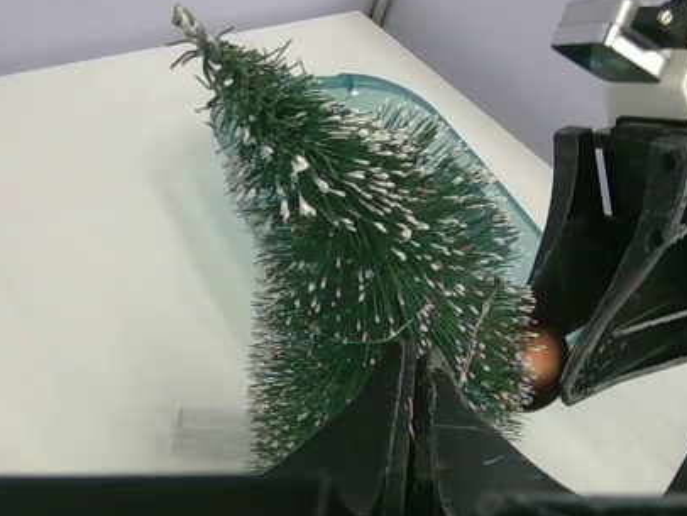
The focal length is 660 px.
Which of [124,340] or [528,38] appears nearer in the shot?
[124,340]

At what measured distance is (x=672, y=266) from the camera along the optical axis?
11.17 inches

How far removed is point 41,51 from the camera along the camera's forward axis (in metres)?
0.69

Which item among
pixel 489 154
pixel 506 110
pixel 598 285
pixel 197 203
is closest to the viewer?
pixel 598 285

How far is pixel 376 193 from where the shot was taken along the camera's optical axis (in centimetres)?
13.4

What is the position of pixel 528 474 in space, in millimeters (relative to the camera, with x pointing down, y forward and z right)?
(26, 76, 22)

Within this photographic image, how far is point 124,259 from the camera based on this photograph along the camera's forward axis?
1.836ft

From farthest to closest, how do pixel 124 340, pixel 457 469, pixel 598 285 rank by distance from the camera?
pixel 124 340 > pixel 598 285 > pixel 457 469

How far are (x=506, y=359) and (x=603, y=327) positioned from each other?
0.11 meters

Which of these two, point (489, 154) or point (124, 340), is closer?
point (124, 340)

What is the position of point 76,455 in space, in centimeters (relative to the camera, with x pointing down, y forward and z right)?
(12.9, 44.1, -17.2)

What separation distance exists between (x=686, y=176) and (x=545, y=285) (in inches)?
3.49

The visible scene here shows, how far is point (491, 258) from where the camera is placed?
0.17m

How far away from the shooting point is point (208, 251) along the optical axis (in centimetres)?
59.2

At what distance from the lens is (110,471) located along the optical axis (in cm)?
44.2

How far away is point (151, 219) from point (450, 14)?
1.879ft

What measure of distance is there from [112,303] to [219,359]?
93 millimetres

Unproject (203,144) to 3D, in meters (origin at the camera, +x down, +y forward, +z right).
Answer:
(-0.114, 0.685, -0.139)

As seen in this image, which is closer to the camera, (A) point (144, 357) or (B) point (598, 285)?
(B) point (598, 285)

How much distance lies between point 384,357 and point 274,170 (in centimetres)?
4.3

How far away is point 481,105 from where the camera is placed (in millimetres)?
964

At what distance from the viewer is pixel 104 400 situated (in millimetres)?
473

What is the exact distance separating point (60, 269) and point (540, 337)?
396 millimetres
